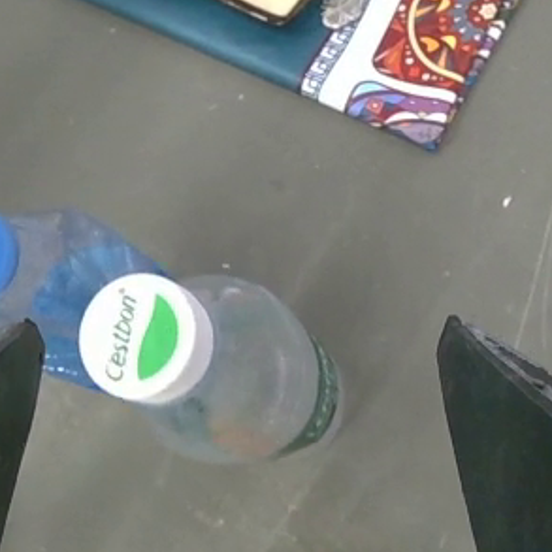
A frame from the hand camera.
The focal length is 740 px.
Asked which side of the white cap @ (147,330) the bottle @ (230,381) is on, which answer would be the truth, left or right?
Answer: Right.
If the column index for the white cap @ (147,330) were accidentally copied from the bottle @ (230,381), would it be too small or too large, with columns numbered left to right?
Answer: Too large.
